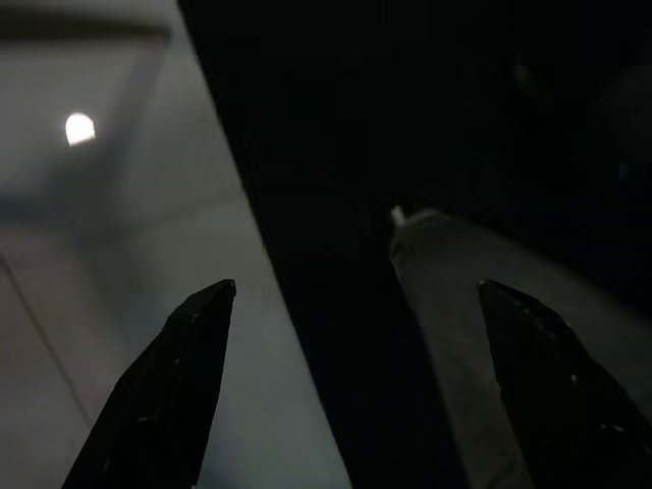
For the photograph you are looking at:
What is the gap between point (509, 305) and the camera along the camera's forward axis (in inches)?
3.49

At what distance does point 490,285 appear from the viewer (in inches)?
3.65

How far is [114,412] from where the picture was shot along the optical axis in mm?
66

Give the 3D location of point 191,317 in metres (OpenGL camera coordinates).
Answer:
(-0.028, -0.015, -0.083)

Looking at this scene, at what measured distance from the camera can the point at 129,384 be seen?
7.0 centimetres

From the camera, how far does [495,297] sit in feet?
0.299

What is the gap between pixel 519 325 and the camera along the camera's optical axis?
0.293ft

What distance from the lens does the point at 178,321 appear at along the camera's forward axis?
3.23 inches

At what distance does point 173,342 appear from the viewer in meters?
0.077

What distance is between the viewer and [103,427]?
64mm
